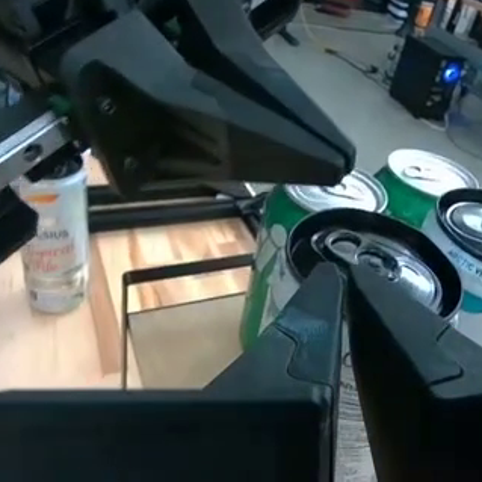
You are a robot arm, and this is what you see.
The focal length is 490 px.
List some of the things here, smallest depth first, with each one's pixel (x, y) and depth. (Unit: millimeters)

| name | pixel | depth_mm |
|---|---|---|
| green soda can | [413, 180] | 274 |
| black computer tower | [426, 76] | 3334 |

